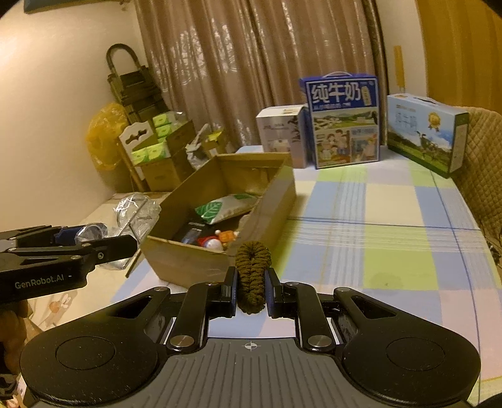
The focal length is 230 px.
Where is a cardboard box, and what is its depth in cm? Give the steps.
Pixel: (281, 125)
Endpoints: (260, 139), (307, 135)
Apparent span = sqrt((307 - 260)**2 + (139 - 135)**2) = 47 px
Actual span ~ 14.9 cm
Distance from the camera = focal length * actual span / apparent span = 230 * 14.9 / 47 = 72.9 cm
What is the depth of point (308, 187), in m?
0.640
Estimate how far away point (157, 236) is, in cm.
46.1
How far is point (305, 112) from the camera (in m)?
0.646
